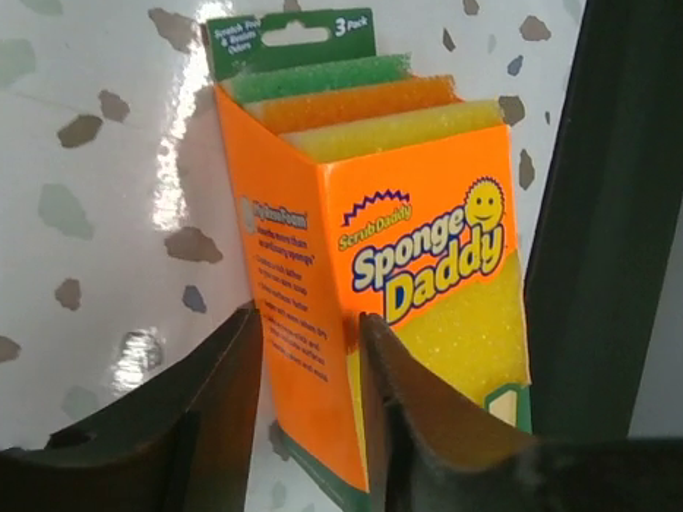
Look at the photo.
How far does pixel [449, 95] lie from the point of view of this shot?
Pixel [449, 95] is at a depth of 19.2 cm.
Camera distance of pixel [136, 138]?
From the lens, pixel [136, 138] is about 18.2 cm away.
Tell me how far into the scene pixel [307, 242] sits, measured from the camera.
The estimated depth of pixel [307, 242] from the camera is 15.6 cm.
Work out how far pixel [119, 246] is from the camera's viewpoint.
The distance between the lens and pixel [119, 246] is 18.5 cm.
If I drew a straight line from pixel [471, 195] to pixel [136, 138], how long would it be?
The segment joining pixel [471, 195] and pixel [136, 138] has a length of 10.8 cm.
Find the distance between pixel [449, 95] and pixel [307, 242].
Pixel [449, 95] and pixel [307, 242] are 7.7 cm apart.
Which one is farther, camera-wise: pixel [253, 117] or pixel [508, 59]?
Given pixel [253, 117] and pixel [508, 59], the farther one from the lens is pixel [508, 59].
